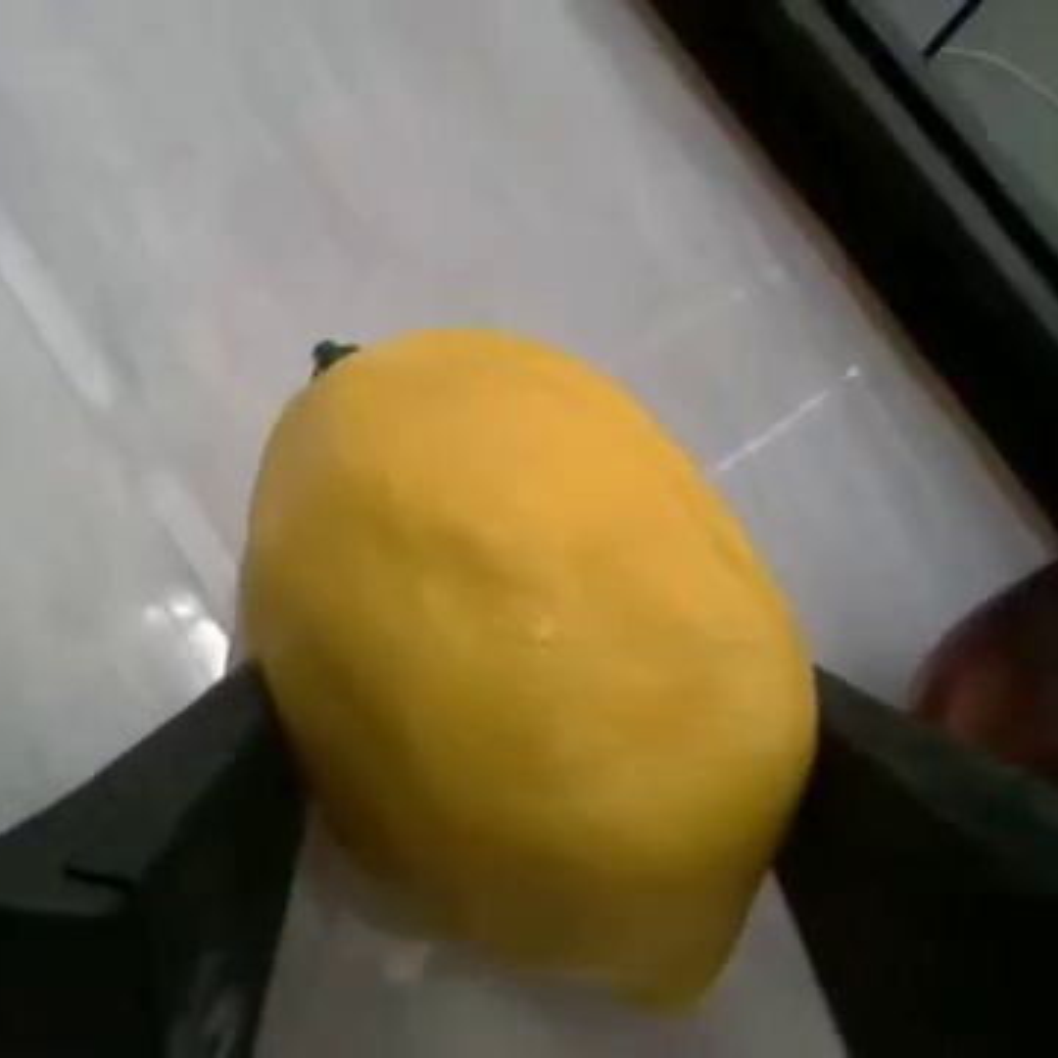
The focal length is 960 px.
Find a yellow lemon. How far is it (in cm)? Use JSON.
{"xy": [530, 662], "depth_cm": 7.9}
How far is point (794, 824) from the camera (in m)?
0.090
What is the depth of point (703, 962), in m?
0.092
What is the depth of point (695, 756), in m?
0.079
